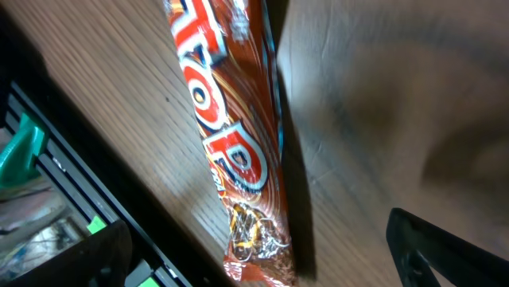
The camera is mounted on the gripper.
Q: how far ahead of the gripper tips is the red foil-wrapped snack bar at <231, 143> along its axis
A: about 3.3 cm
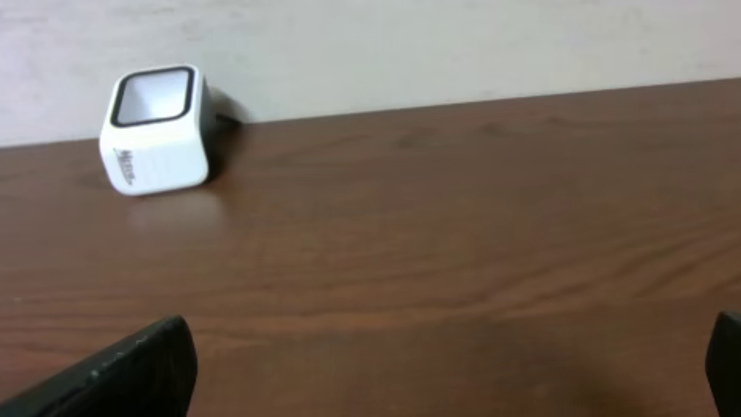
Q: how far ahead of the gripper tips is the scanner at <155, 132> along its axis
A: about 34.9 cm
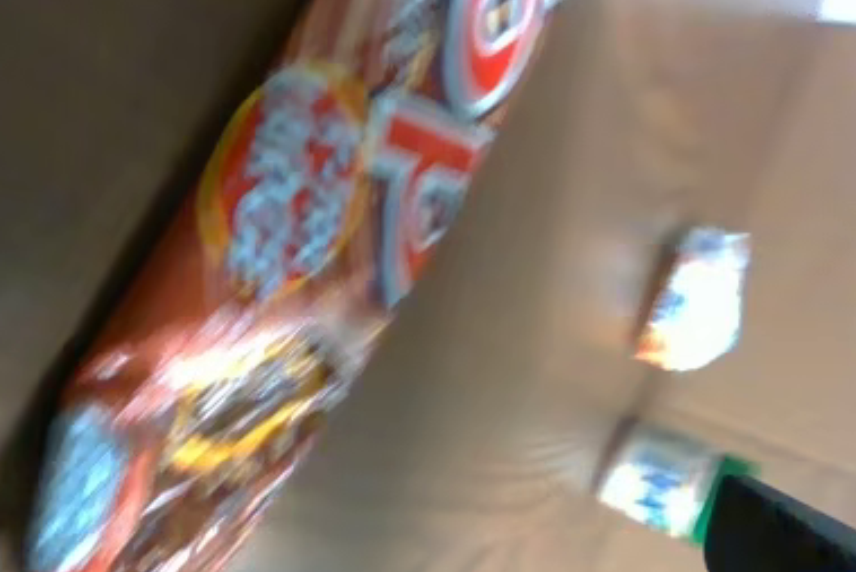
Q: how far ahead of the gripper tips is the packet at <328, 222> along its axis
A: about 2.9 cm
